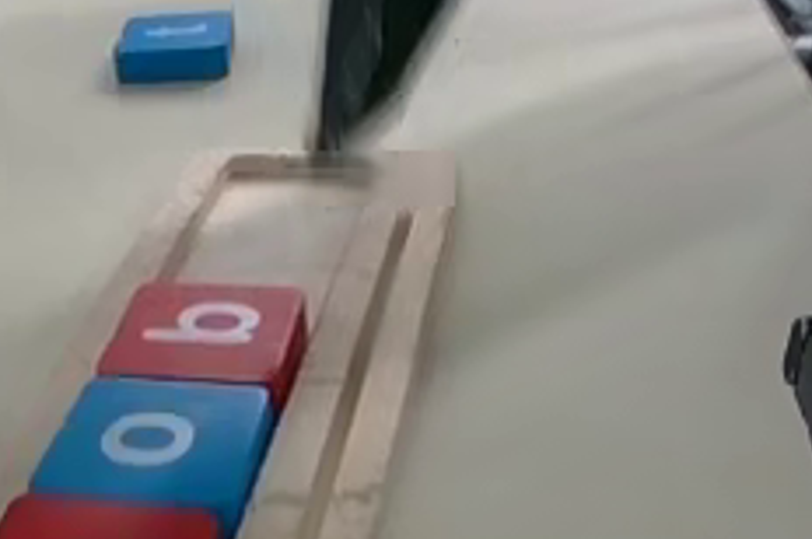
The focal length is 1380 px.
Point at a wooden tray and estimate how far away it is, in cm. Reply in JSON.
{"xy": [390, 341], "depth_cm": 22.5}
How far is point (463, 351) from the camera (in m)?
0.23
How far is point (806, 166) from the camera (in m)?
0.29
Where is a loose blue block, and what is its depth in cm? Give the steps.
Position in the image: (169, 50)
Opposite edges: (112, 52), (231, 46)
Span in pixels = √((231 − 112)² + (52 − 46)²) = 119 px
True span ≈ 3.1 cm
Distance from the camera = focal length × true span ÷ span in pixels = 1380 × 3.1 ÷ 119 = 35.9 cm
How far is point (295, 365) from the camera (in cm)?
22.2
